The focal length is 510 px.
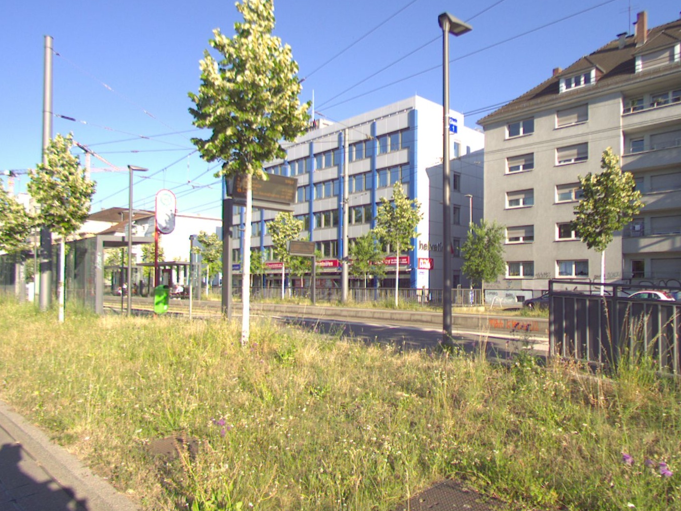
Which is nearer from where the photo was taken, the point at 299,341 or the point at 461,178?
the point at 299,341

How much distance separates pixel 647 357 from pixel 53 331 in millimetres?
13407

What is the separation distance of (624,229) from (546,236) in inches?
814

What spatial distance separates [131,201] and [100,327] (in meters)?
4.11

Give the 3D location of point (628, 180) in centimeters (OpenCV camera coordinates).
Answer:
(1021, -257, 1742)

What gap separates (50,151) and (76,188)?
121cm

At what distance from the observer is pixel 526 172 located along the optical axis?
1539 inches

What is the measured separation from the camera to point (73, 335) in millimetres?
12295

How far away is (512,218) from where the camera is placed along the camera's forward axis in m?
39.7

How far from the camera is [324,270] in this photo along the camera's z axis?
5685 cm

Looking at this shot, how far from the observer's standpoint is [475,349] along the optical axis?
6.80 meters

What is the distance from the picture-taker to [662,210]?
107ft

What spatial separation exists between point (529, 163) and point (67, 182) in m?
33.2

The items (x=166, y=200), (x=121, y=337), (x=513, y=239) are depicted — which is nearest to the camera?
(x=121, y=337)

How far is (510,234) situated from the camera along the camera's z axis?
40039mm

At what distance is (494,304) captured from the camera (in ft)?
134

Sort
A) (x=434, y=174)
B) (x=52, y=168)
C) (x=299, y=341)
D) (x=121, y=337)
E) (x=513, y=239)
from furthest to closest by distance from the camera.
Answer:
(x=434, y=174), (x=513, y=239), (x=52, y=168), (x=121, y=337), (x=299, y=341)

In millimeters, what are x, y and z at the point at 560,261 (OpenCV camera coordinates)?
(16452, 455, 36871)

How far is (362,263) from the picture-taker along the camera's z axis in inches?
1802

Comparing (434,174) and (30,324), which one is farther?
(434,174)

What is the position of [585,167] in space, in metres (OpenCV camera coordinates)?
(17.63, -6.19, 35.60)

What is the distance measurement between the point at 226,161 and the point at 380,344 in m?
3.86
